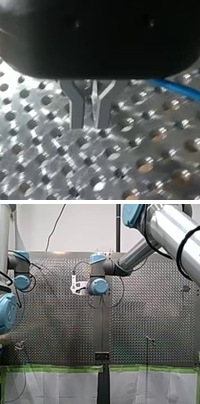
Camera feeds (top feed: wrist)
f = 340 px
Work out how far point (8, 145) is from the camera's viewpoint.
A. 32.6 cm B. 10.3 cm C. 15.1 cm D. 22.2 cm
D

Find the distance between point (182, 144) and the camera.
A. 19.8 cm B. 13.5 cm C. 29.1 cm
A

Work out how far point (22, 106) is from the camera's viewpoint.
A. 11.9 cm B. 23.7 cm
B

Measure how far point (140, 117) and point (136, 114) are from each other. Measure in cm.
0.3 cm

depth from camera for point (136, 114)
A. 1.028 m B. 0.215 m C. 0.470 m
B

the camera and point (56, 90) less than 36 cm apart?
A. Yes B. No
A

